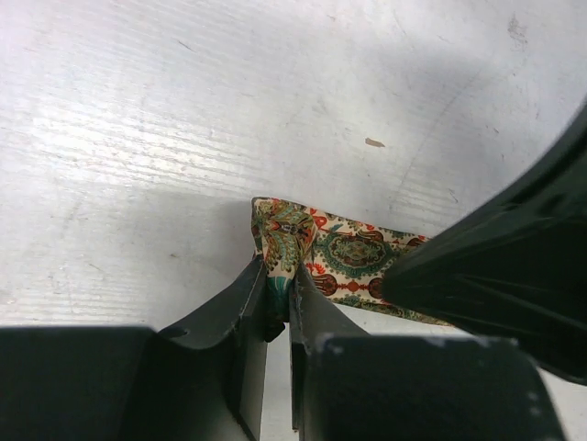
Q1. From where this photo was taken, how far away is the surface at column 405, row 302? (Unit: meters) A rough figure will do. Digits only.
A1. 0.16

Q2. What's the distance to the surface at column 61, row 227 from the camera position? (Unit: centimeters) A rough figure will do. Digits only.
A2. 16

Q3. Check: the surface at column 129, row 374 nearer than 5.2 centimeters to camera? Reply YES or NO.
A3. YES

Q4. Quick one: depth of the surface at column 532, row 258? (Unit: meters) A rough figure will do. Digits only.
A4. 0.12

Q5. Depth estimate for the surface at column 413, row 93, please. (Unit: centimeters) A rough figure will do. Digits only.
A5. 21

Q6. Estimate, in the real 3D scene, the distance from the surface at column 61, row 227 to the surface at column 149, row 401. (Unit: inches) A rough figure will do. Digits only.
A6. 6

